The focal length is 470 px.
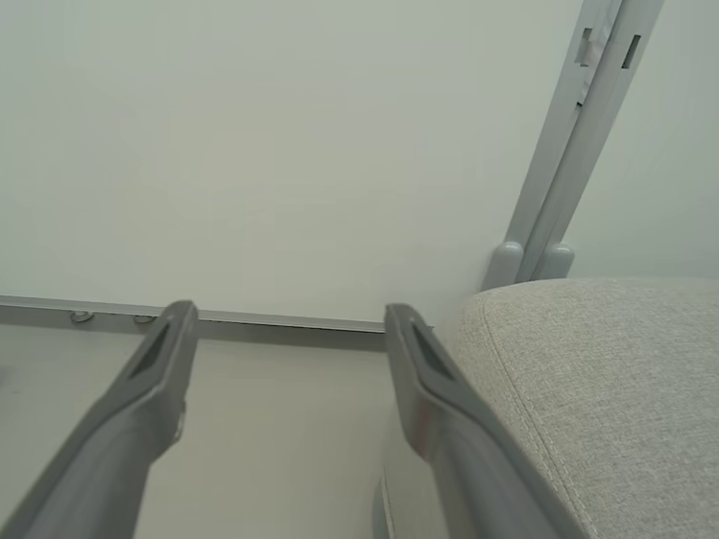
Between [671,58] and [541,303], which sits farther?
[671,58]

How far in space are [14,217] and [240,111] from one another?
1.208ft

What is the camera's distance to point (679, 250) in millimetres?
717

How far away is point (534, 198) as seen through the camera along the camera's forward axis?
662mm

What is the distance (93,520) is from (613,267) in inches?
30.43

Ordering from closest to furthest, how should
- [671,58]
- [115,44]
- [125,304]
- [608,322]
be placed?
[608,322], [115,44], [671,58], [125,304]

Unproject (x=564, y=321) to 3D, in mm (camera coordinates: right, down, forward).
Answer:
(143, 37, 361)

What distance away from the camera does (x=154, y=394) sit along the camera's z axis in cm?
7.8

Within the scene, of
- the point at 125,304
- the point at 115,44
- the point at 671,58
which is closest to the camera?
the point at 115,44

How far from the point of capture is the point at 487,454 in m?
0.074

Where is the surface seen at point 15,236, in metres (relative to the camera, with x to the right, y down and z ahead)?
(-0.503, -0.050, 0.616)

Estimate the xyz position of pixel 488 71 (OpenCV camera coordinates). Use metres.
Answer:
(0.144, -0.225, 0.569)

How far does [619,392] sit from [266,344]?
1.884 feet

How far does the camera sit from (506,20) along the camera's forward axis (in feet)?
1.777

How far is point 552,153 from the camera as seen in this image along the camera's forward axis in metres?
0.632

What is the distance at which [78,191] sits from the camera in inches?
23.19

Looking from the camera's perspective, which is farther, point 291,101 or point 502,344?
point 291,101

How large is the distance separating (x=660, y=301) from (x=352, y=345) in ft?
1.633

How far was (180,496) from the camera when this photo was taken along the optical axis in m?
0.538

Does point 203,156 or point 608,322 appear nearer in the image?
point 608,322

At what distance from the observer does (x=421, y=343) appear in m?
0.099

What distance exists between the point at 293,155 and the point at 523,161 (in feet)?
0.941

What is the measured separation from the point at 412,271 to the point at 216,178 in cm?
30.7
